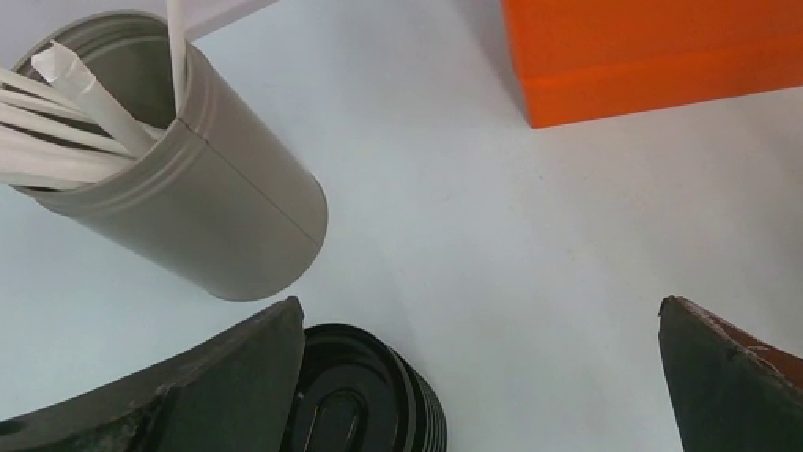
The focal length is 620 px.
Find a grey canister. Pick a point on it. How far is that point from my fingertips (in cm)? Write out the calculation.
Where the fingertips would meet: pixel (478, 315), depth: about 14.9 cm
Grey canister: pixel (219, 205), depth: about 31.1 cm
Forward = object depth - fingertip depth = 31.1 - 14.9 = 16.2 cm
Right of the fingertips: about -13.3 cm
Down from the fingertips: about -3.6 cm
Distance = sqrt(forward^2 + right^2 + down^2) = sqrt(16.2^2 + (-13.3)^2 + (-3.6)^2) = 21.3 cm
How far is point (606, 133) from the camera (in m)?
0.401
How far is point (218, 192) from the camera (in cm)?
30.5
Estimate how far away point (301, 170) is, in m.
0.392
